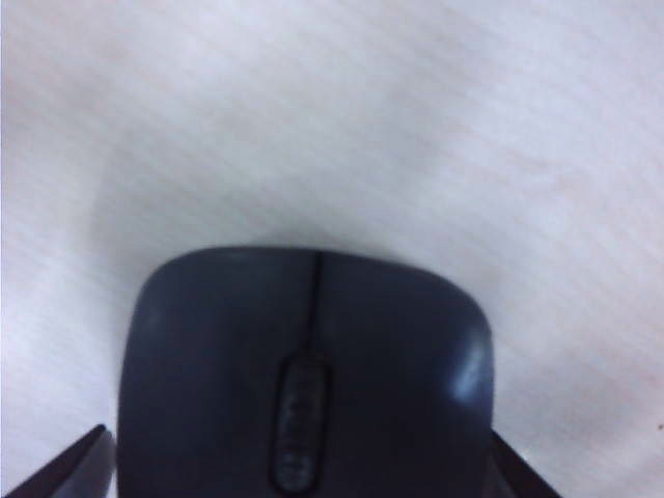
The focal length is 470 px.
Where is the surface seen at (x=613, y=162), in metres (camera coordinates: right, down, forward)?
(0.045, -0.014, 0.078)

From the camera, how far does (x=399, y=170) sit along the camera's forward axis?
0.080 meters

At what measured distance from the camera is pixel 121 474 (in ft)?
0.294

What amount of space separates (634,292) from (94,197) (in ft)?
0.329

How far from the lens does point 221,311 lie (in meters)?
0.086

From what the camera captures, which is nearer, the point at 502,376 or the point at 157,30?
the point at 157,30

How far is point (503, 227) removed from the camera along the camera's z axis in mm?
84

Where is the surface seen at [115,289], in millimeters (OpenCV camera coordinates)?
(-44, 8, 94)

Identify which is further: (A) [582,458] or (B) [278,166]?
(A) [582,458]

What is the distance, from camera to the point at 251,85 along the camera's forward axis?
76 mm

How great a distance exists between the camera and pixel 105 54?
75 millimetres

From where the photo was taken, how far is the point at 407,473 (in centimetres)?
8.7

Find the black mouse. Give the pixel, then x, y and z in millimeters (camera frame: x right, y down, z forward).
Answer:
(302, 385), at (-6, 25, 85)

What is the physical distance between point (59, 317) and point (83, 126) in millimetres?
42

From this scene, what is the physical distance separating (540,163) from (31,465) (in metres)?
0.136

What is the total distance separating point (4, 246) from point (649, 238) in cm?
11.9

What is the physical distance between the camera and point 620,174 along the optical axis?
3.08 inches
